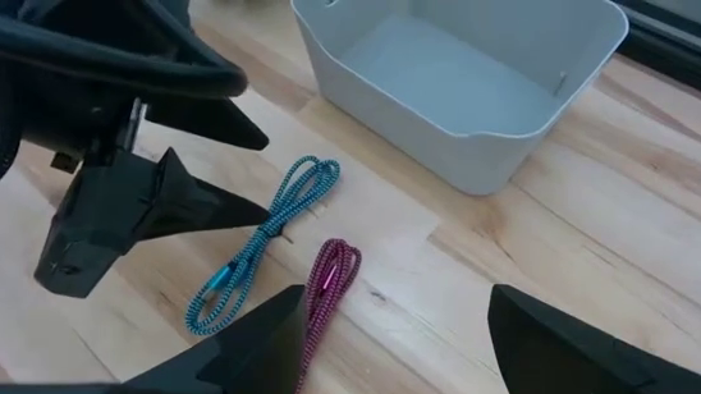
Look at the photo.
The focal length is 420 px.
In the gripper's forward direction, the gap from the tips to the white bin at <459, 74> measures 27.8cm.
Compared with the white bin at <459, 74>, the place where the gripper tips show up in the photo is lower.
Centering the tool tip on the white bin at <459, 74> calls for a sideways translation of 7.2cm to the right.
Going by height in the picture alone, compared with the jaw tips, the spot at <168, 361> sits lower.
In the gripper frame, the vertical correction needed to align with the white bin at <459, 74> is 5.7cm up.
